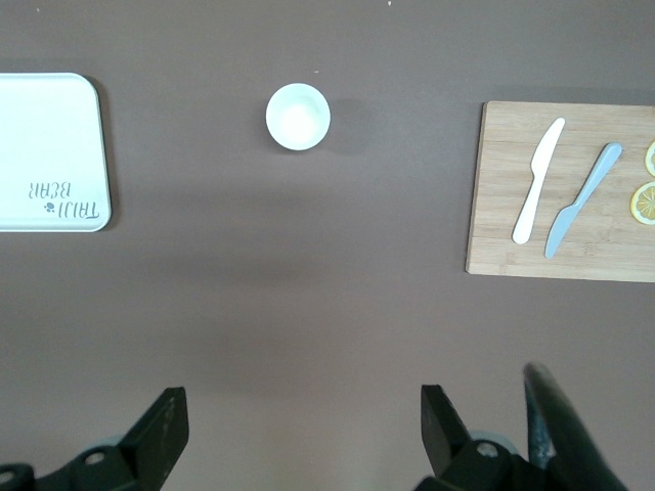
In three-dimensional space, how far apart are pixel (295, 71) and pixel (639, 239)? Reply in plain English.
A straight line from pixel (295, 71) to pixel (639, 239) would be 53.3 centimeters long.
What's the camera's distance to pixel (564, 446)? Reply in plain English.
The camera sees pixel (564, 446) at a depth of 9.6 centimeters.
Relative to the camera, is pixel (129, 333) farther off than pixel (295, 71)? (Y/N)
Y.
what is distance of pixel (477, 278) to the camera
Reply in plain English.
The depth of pixel (477, 278) is 58.3 centimeters.
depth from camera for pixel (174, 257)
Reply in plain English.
From where the picture was taken, pixel (174, 257) is about 59.5 centimeters away.
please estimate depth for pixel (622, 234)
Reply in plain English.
The camera sees pixel (622, 234) at a depth of 55.1 centimeters.
